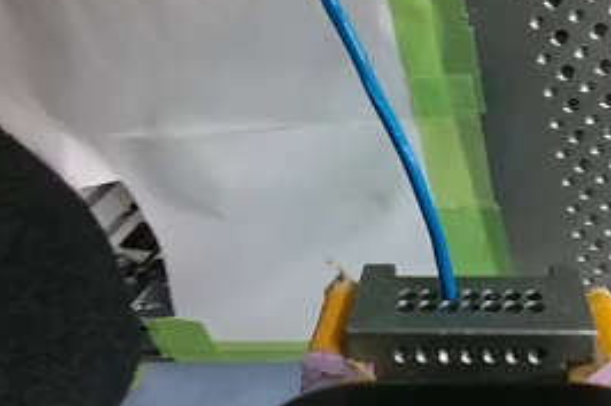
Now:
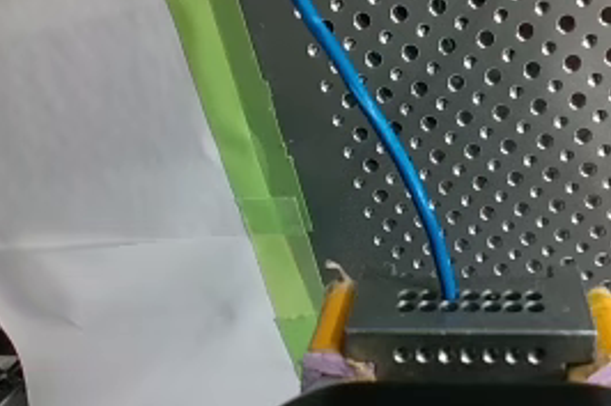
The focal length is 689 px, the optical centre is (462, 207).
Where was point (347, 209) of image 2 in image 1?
[526, 91]
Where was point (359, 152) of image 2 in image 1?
[549, 22]
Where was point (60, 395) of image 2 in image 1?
[203, 286]
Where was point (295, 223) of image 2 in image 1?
[467, 105]
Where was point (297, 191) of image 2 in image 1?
[474, 68]
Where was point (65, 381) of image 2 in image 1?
[208, 272]
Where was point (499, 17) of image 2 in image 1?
out of view
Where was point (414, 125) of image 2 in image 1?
out of view
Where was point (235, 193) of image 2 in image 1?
[405, 71]
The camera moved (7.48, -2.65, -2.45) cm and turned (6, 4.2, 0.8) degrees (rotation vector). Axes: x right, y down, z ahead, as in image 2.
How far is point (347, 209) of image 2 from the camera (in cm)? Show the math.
In image 1: (526, 91)
Lens distortion: small
Corrected for the turn = (526, 91) rotated by (-6, -4.2, -0.8) degrees = (474, 164)
Shift in x = 474 - 347 = 127 px
Pixels from centre = 474 - 462 = 12 px
Depth = (focal length * move right - pixels from centre * move ahead) / shift = (689 * 7.48 - 12 * (-2.45)) / 127 = (5153.72 - (-29.4)) / 127 = 5183.12 / 127 = 40.8 cm
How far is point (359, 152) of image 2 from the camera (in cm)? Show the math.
In image 1: (549, 22)
Lens distortion: small
Corrected for the turn = (549, 22) rotated by (-6, -4.2, -0.8) degrees = (495, 98)
Shift in x = 495 - 359 = 136 px
Pixels from centre = 495 - 462 = 33 px
Depth = (focal length * move right - pixels from centre * move ahead) / shift = (689 * 7.48 - 33 * (-2.45)) / 136 = (5153.72 - (-80.85)) / 136 = 5234.57 / 136 = 38.5 cm
